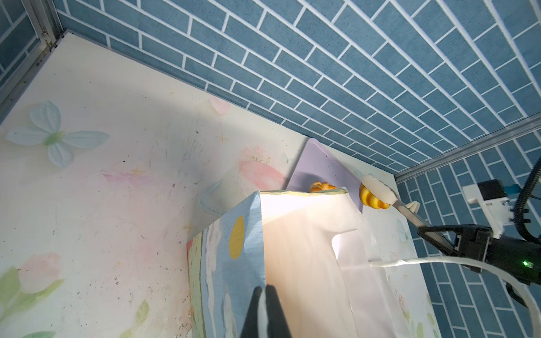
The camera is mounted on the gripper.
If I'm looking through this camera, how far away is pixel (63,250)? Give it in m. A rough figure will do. approximately 0.27 m
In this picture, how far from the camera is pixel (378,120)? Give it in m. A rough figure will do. approximately 0.60 m
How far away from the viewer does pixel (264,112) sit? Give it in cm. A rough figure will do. approximately 57 cm
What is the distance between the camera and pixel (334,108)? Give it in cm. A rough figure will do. approximately 56 cm
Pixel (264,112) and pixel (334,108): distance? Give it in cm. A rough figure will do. approximately 21 cm
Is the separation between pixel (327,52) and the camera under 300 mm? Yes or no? no
